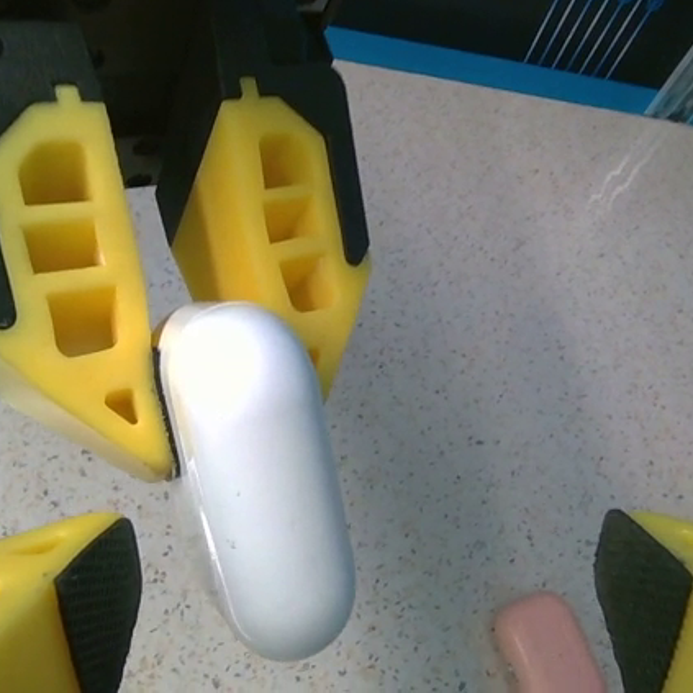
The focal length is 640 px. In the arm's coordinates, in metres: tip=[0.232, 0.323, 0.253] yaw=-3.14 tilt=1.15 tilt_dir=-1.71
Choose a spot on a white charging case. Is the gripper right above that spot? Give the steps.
White charging case: at (236, 374)
Spot straight below the gripper: (351, 561)
Gap right in the image ≈ -0.022 m
Gap up in the image ≈ 0.020 m
Image right, in the arm's axes = (cos(yaw), sin(yaw)) = (cos(-3.14), sin(-3.14)) = (-1.000, -0.002)
Image up, in the arm's axes = (-sin(yaw), cos(yaw)) = (0.002, -1.000)
Move = gap right × image right + gap up × image up = -0.022 × (-1.000, -0.002) + 0.020 × (0.002, -1.000) = (0.022, -0.020) m
Target = tip + move = (0.232, 0.323) + (0.022, -0.020) = (0.254, 0.303) m
Length of the move = √(0.022² + (-0.020)²) = 0.030 m
Lined up (within 0.02 m)? 0.030 ≥ 0.02, so no
